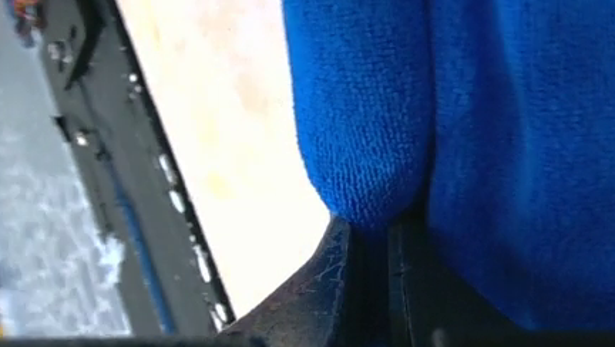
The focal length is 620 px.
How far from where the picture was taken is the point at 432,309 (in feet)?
0.28

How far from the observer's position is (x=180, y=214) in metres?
0.30

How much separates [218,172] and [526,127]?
168 mm

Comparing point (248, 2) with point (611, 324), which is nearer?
point (611, 324)

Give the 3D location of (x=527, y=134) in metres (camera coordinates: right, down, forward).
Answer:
(0.042, -0.007, 0.112)

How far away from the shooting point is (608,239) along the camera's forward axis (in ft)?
0.34

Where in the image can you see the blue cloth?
(379, 216)

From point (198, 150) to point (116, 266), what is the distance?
13.6cm

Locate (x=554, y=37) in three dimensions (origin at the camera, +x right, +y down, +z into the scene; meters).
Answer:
(0.045, -0.025, 0.105)

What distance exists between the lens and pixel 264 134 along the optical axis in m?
0.23

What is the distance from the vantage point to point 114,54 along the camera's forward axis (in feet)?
1.06

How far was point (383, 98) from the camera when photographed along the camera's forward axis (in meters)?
0.12

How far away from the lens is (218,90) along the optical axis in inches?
9.65

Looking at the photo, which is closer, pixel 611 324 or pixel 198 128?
pixel 611 324

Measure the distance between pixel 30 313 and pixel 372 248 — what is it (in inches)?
22.00

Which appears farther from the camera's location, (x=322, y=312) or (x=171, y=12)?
(x=171, y=12)

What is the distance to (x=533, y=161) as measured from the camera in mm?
112

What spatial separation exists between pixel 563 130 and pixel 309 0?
5.5cm
